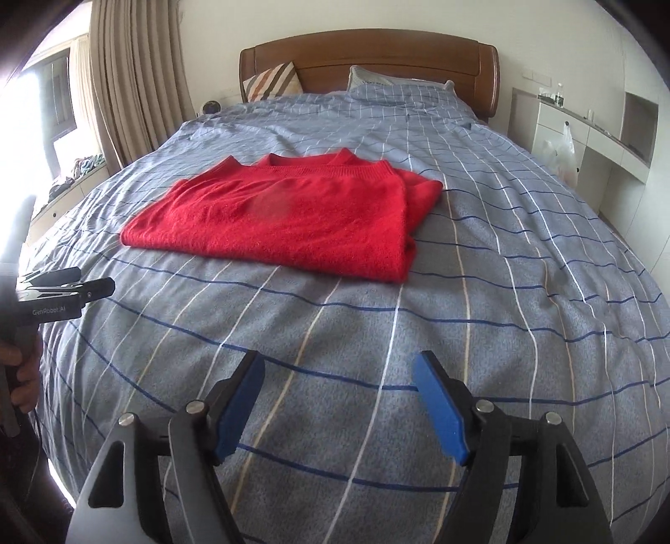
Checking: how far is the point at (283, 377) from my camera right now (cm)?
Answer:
13.6 cm.
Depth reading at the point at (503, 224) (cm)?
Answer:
24.7 cm.
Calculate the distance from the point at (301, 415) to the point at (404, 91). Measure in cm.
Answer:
150.0 cm.
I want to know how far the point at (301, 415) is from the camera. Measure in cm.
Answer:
12.0 cm.
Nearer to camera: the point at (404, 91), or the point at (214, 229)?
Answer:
The point at (214, 229).
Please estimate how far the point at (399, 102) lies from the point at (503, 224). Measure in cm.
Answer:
115.7 cm.
